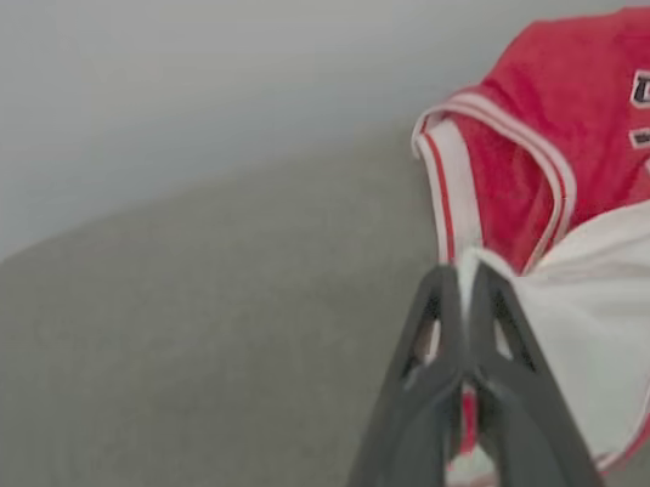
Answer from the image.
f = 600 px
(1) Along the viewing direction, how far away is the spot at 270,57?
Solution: 43.0 centimeters
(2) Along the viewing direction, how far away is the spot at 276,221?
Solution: 34.3 centimeters
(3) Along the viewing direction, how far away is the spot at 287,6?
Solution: 39.7 centimeters
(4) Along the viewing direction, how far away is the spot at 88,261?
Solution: 36.9 centimeters
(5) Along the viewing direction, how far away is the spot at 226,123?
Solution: 47.5 centimeters
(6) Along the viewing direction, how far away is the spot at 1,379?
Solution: 34.2 centimeters
